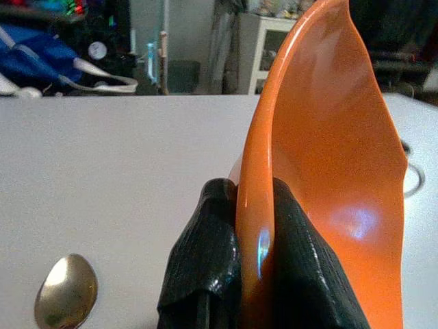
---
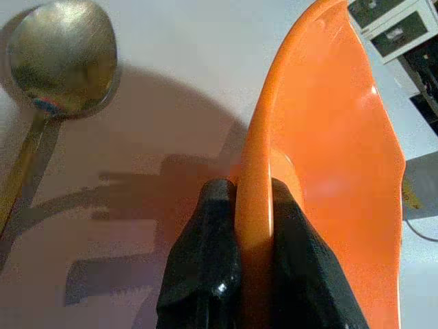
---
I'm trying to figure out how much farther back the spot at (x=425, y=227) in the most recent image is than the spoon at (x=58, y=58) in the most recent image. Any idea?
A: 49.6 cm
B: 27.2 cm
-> B
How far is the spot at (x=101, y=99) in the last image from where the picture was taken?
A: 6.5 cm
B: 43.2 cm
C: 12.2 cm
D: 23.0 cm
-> C
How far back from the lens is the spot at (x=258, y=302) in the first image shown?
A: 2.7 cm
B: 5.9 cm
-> B
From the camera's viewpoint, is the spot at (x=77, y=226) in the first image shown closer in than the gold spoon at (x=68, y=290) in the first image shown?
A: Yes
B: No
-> B
